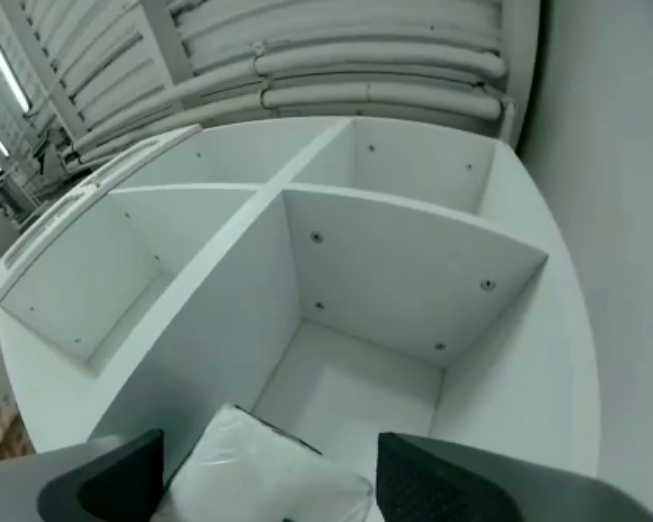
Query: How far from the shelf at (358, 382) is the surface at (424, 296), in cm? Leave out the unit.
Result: 16.8
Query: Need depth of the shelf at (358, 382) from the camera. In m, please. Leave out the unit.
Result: 0.340
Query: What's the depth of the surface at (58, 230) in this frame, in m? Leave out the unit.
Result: 0.289
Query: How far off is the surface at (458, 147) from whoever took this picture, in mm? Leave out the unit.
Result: 441
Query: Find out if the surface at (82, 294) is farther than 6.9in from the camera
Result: Yes
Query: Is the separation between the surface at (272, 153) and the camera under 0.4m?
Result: No
